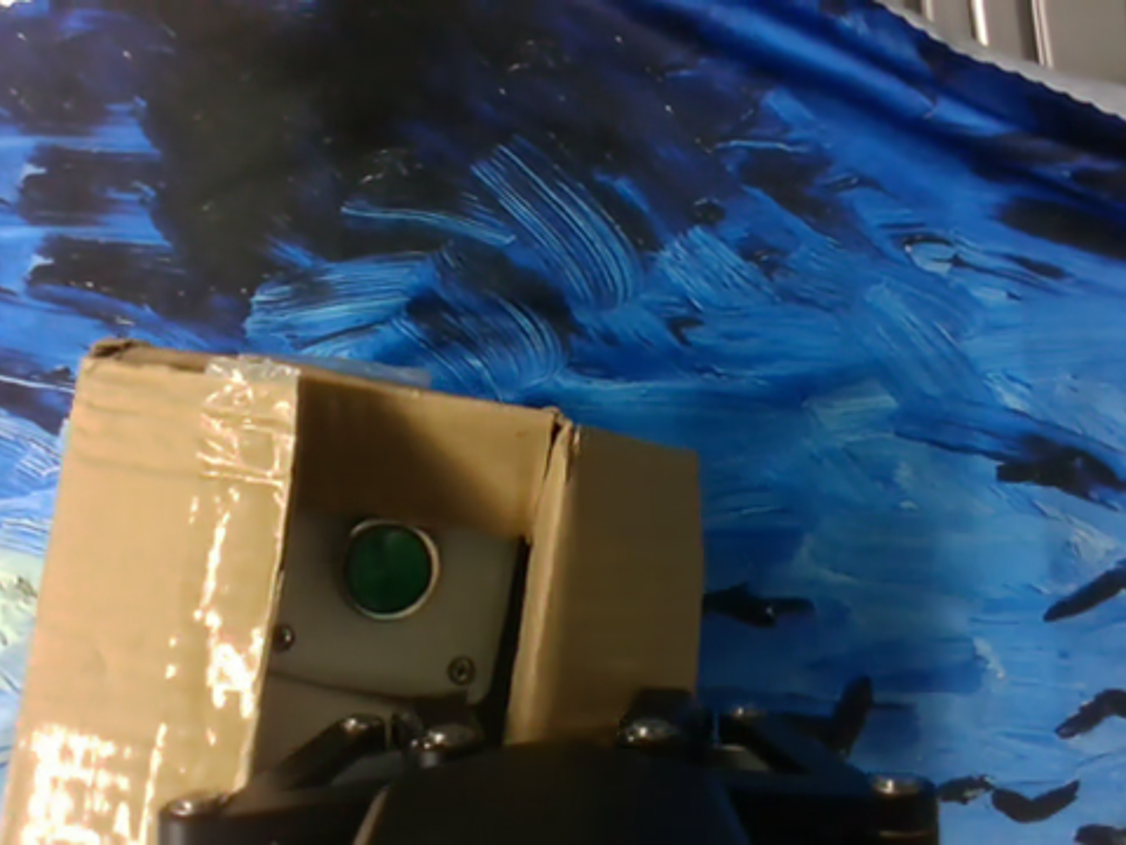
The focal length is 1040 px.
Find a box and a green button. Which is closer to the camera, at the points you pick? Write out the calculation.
Box: pixel (224, 444), depth ≈ 23.2 cm
Green button: pixel (390, 552), depth ≈ 29.1 cm
Depths: 23.2 < 29.1
Answer: box
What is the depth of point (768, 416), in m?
0.379
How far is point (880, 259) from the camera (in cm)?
38.3
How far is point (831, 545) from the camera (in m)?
0.376
